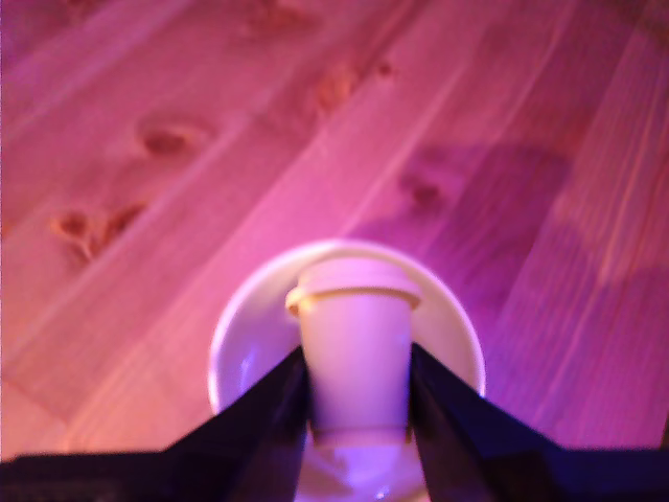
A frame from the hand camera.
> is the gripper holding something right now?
Yes, it is
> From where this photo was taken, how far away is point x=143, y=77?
Roughly 29.9 centimetres from the viewpoint.
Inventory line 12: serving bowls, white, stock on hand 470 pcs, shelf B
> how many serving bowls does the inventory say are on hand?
470 pcs
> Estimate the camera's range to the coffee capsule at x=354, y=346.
The coffee capsule at x=354, y=346 sits about 11.4 centimetres away.
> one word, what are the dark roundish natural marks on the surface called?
Knots
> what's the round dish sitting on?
A wooden plank surface
